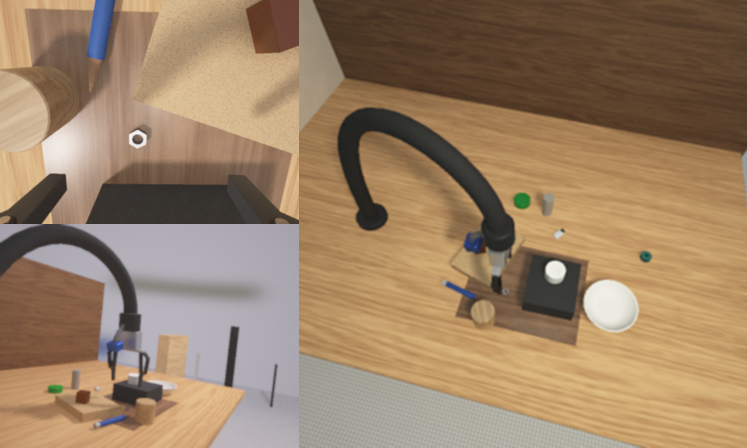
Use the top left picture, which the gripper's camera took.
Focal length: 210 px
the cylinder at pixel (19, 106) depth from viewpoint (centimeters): 14.0
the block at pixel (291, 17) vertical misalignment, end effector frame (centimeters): up: 9.4
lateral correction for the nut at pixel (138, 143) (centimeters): left: 1.2
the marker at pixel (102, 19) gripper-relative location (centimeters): left: 3.6 / up: 10.3 / forward: 6.6
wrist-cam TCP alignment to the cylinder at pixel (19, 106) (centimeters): left: 8.5 / up: 4.0
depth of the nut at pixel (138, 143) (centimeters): 20.5
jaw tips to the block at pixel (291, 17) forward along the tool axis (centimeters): 2.3
